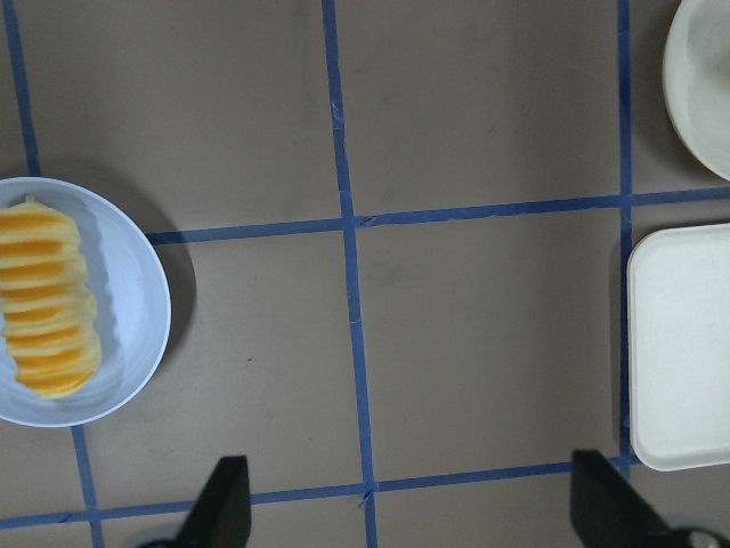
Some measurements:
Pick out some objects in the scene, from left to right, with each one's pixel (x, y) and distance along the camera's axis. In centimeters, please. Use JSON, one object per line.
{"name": "yellow bread", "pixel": [47, 306], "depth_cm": 39.4}
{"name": "white round plate", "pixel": [128, 282], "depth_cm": 43.8}
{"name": "white rectangular tray", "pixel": [679, 279], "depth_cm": 46.6}
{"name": "white round plate", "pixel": [696, 71], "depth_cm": 43.6}

